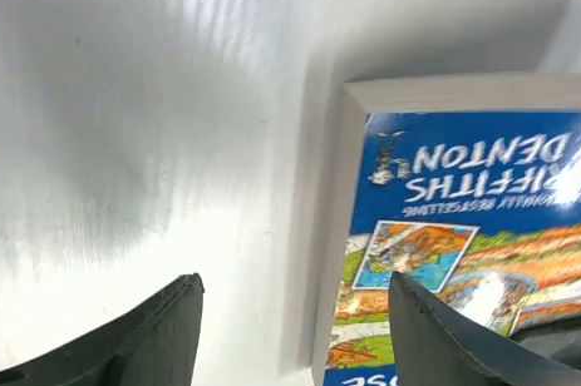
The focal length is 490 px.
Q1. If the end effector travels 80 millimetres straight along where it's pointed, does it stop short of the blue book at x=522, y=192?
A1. Nope.

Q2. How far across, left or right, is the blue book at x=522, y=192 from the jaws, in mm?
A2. right 80

